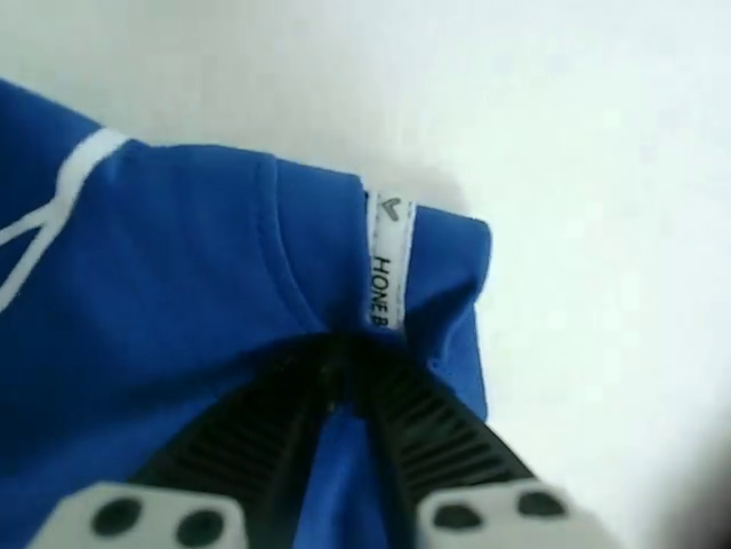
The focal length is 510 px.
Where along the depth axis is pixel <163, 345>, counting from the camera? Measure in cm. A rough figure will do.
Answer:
12 cm
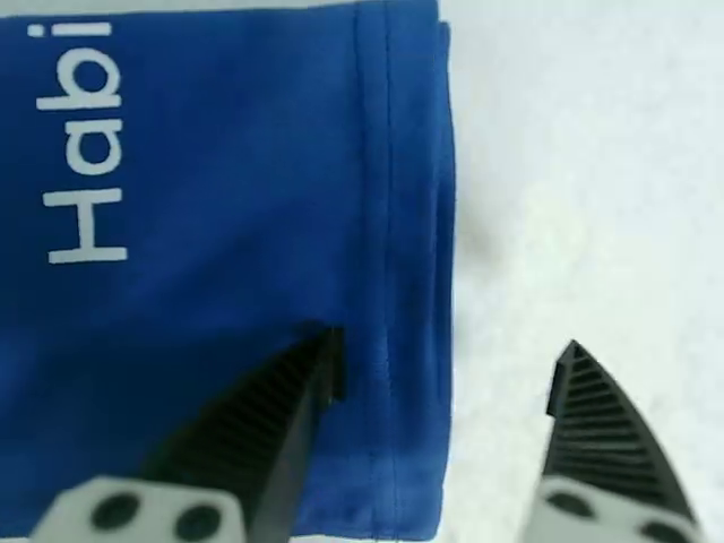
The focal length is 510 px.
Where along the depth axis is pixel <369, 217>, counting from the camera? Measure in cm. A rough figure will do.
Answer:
13 cm
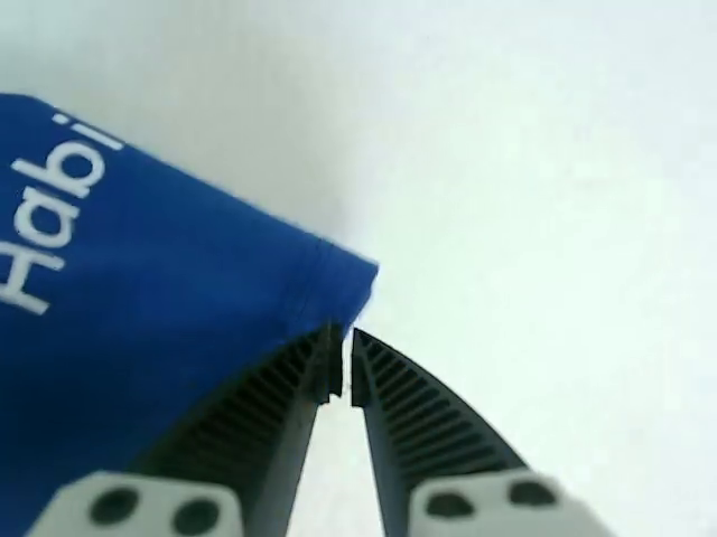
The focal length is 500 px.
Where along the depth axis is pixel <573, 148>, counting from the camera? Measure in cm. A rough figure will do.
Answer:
17 cm
